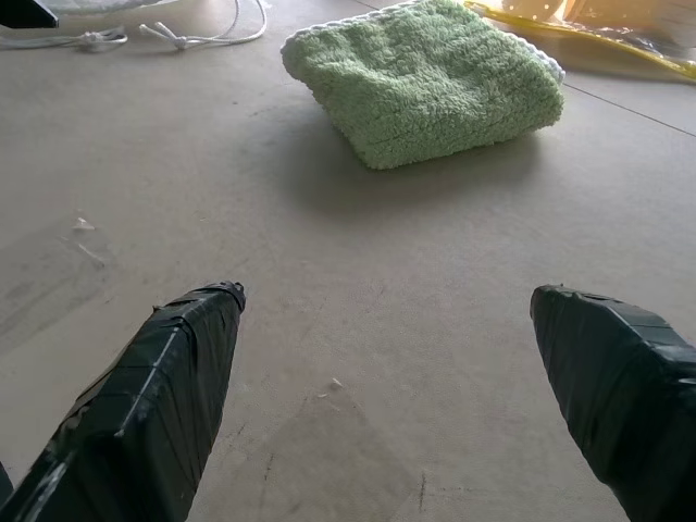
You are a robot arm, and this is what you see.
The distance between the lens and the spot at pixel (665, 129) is 32.1 centimetres.
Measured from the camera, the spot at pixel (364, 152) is 25.0 centimetres away.
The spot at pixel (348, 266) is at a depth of 20.8 centimetres.
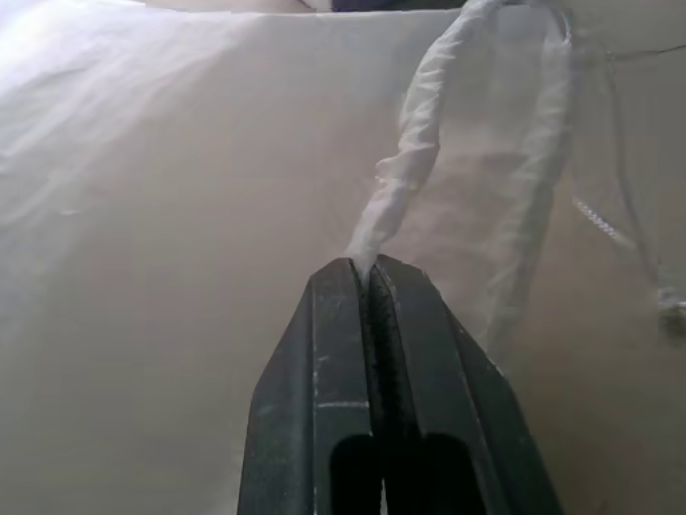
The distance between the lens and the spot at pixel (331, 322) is 7.3 centimetres.
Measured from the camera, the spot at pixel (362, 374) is 6.5 centimetres away.
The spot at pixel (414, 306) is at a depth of 7.6 centimetres.
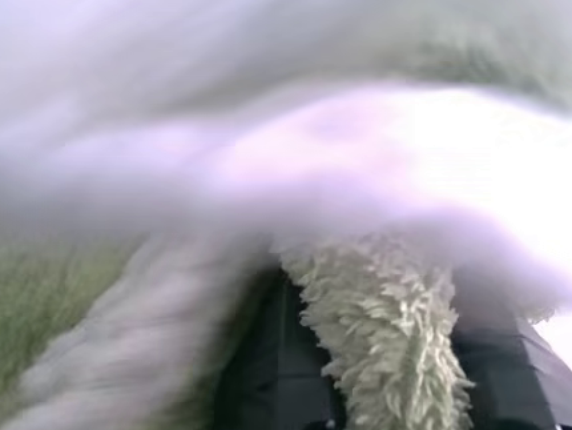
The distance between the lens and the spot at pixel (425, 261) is 6.6 centimetres.
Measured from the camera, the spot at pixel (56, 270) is 9.4 centimetres away.
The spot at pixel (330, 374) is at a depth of 6.1 centimetres.
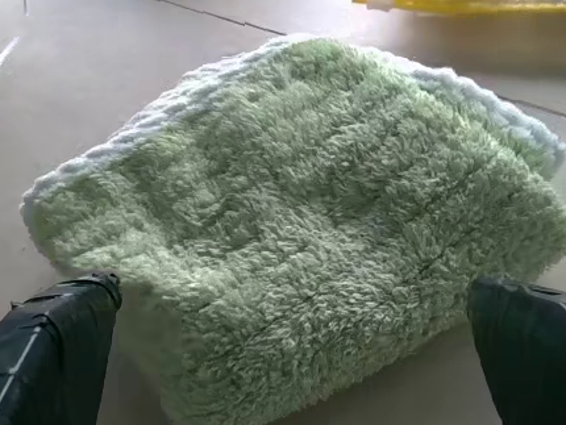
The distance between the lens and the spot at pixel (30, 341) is 6.3 centimetres.
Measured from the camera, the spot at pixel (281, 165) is 16.2 centimetres away.
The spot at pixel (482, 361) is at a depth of 9.8 centimetres.
